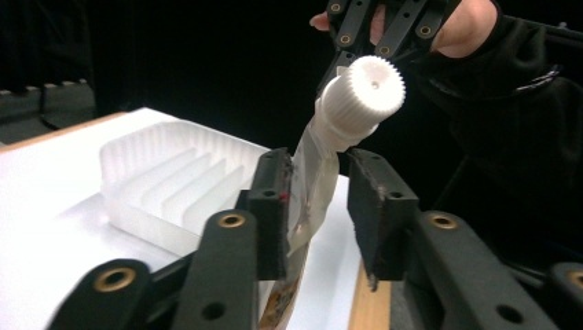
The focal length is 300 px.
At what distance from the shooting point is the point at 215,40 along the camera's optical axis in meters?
1.009

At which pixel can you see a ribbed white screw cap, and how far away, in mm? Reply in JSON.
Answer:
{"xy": [365, 96], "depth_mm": 83}

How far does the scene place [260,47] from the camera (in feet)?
2.995

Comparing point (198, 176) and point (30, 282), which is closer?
point (30, 282)

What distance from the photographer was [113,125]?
1.779 ft

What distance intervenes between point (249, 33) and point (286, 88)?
0.208 metres

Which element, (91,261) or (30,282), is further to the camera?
(91,261)

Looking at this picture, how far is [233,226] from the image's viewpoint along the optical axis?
0.225 feet

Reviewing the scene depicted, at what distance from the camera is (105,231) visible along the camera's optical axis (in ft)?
1.084

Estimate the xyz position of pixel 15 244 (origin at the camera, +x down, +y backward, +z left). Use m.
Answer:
(0.078, -0.294, 0.273)

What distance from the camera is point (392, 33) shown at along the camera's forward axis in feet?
0.558

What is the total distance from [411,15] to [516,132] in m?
0.206

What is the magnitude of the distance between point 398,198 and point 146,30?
140.5 cm

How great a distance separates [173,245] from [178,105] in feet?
3.444

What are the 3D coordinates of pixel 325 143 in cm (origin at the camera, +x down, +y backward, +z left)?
(-0.7, -10.1, -1.1)

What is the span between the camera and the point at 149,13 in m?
1.161

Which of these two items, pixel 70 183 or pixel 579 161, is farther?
pixel 70 183

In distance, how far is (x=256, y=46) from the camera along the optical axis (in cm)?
91.9
